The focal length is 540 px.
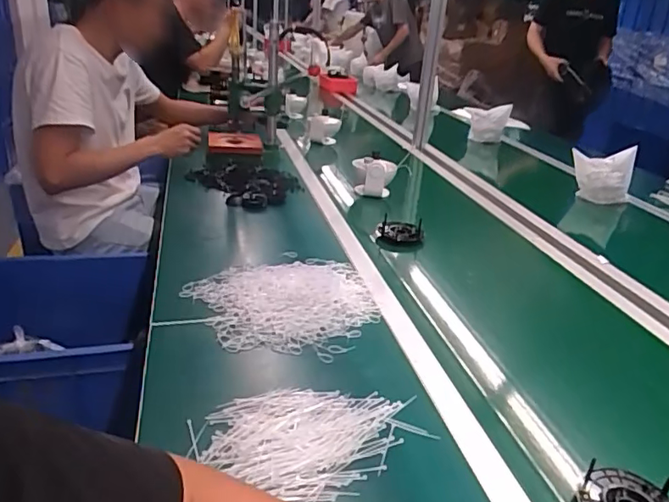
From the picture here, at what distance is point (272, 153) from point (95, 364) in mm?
799

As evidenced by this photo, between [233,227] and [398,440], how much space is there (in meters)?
0.693

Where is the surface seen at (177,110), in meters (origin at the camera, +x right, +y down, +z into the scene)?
(-0.491, -0.441, 1.722)

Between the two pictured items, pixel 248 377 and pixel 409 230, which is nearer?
pixel 248 377

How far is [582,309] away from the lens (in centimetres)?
92.0

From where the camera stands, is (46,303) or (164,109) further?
(164,109)

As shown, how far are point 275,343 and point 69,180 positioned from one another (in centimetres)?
77.2

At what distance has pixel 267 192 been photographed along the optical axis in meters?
1.333

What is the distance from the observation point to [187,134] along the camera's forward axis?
4.796 feet

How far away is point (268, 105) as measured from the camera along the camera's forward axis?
1511mm

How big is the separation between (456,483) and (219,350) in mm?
360

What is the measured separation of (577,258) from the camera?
1133 millimetres

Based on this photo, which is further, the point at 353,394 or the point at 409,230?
the point at 409,230

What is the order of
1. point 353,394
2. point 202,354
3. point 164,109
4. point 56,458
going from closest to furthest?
point 56,458 → point 353,394 → point 202,354 → point 164,109

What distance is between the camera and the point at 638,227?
4.892 ft

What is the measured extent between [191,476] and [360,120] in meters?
2.345

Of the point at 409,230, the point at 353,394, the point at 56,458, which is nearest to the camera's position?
the point at 56,458

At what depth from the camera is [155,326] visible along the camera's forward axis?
792 mm

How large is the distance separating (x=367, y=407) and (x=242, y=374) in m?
0.168

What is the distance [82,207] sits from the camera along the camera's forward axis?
4.628ft

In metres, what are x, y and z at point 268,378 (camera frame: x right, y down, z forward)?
(-0.084, 0.163, 0.693)

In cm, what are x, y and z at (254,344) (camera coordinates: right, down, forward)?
(-11.2, 13.2, 76.5)

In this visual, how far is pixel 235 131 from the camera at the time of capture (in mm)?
1616
